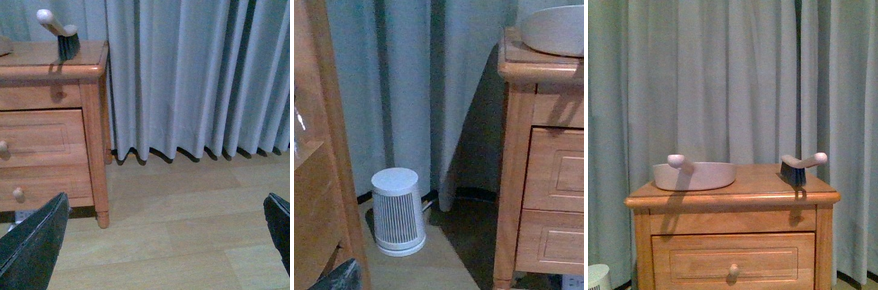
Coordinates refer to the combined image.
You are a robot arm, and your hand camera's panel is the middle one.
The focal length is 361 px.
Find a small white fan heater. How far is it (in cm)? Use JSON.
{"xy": [398, 211], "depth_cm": 86.5}
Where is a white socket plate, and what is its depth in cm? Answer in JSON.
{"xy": [579, 285], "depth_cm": 83.1}
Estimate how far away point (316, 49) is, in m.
0.448
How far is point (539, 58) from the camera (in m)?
0.521
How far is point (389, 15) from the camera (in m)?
0.793
